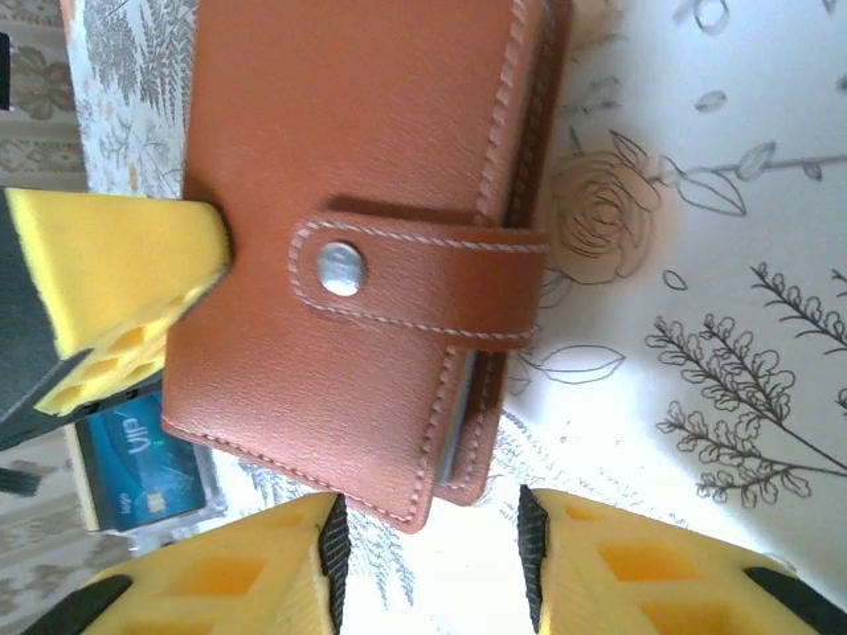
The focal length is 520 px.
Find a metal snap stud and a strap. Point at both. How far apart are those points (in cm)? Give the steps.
Metal snap stud: at (339, 263), depth ≈ 9.6 cm
Strap: at (459, 285), depth ≈ 8.8 cm
Gap in the image plane ≈ 2.2 cm
Depth gap = 9.6 - 8.8 = 0.8 cm
Total distance = √(gap in the image plane² + depth gap²) = √(2.2² + 0.8²) = 2.3 cm
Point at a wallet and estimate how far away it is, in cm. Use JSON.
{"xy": [368, 135], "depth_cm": 9.4}
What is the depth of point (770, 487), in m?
0.086
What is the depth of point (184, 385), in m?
0.125
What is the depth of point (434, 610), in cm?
16.9
